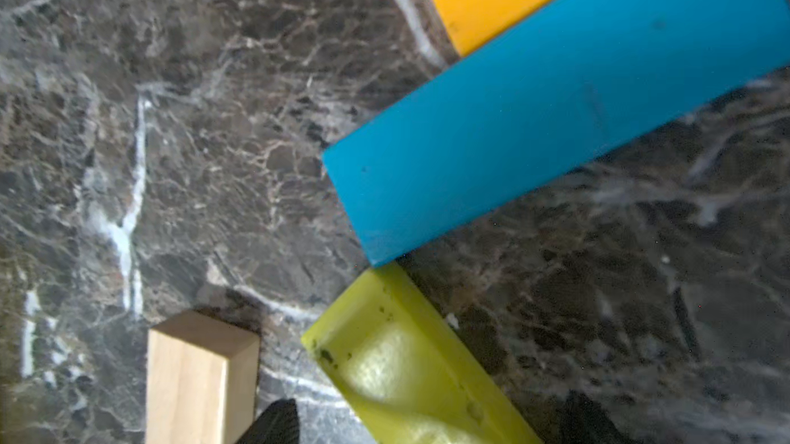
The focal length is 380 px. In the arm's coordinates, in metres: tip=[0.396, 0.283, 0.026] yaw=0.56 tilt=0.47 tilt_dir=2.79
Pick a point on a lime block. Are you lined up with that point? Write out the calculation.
Lime block: at (391, 350)
Spot straight below the gripper: (426, 417)
Gap right in the image ≈ -0.008 m
Gap up in the image ≈ 0.018 m
Image right, in the arm's axes = (cos(yaw), sin(yaw)) = (cos(0.56), sin(0.56)) = (0.847, 0.531)
Image up, in the arm's axes = (-sin(yaw), cos(yaw)) = (-0.531, 0.847)
Move = gap right × image right + gap up × image up = -0.008 × (0.847, 0.531) + 0.018 × (-0.531, 0.847) = (-0.016, 0.011) m
New position = tip + move = (0.396, 0.283) + (-0.016, 0.011) = (0.380, 0.294) m
Length of the move = √((-0.016)² + 0.011²) = 0.019 m
Lined up (within 0.02 m)? 0.019 < 0.02, so yes
